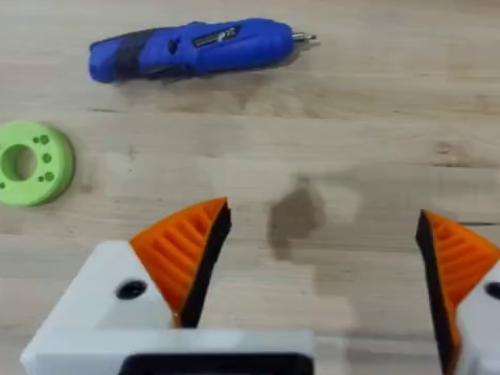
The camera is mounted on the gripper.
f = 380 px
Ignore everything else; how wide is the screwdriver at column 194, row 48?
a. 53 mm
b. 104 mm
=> a. 53 mm
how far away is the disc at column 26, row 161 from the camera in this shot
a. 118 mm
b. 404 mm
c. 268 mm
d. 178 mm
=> b. 404 mm
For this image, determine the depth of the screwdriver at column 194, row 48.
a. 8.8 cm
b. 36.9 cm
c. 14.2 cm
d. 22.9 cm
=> b. 36.9 cm
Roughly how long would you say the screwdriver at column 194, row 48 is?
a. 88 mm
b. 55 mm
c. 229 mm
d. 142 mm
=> c. 229 mm
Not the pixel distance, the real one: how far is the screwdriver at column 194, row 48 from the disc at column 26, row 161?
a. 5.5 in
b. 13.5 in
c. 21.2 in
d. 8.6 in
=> d. 8.6 in
